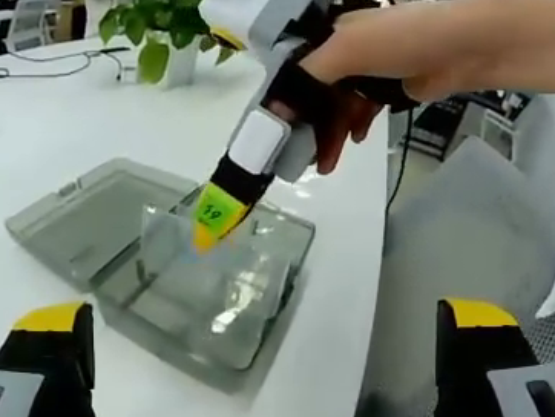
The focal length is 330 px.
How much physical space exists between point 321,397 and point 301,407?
0.017m

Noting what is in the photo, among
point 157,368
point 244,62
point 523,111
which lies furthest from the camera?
point 523,111

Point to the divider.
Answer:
[166,246]

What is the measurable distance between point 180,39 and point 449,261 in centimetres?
63.4

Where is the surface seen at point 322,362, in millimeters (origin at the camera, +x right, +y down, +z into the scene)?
(35, 119, 227)

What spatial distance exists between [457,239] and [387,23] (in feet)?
0.739

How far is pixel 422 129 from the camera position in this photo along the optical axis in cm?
277.3

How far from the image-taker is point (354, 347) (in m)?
0.243

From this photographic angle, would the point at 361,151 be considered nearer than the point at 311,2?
No

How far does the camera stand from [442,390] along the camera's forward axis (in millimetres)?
78

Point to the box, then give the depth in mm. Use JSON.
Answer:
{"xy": [209, 311], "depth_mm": 242}

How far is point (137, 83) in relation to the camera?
643 millimetres

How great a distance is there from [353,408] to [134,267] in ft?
0.633

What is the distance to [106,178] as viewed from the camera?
309mm

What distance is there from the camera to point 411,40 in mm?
133

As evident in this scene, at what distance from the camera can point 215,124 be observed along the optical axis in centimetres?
54.0

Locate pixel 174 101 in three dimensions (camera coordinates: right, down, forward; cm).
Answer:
(-20.6, -20.8, 59.2)

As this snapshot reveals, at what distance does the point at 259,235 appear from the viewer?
310 millimetres

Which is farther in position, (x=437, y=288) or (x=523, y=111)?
(x=523, y=111)
